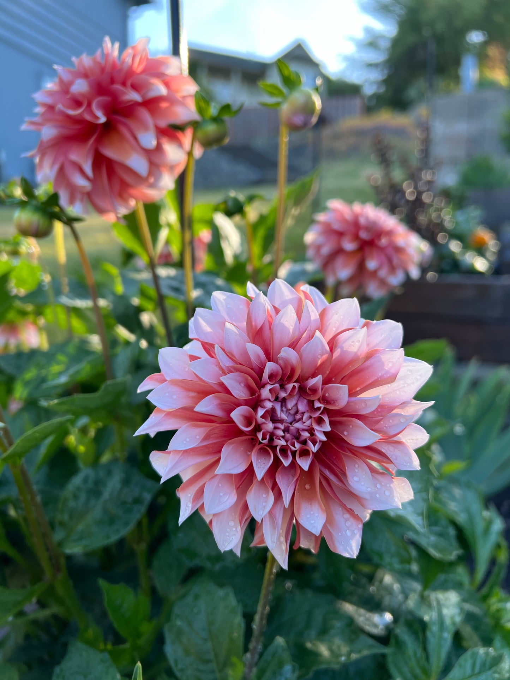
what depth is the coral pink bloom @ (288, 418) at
Approximately 11.3 inches.
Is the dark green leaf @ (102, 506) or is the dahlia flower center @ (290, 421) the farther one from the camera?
Farther: the dark green leaf
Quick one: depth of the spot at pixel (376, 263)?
It's 21.6 inches away.
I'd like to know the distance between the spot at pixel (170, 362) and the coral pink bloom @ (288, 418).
The distance is about 2.2 inches.
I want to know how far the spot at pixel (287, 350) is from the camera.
Depth: 10.9 inches.
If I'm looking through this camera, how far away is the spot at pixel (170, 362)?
Approximately 11.2 inches.
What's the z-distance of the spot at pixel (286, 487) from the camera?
About 10.9 inches from the camera.
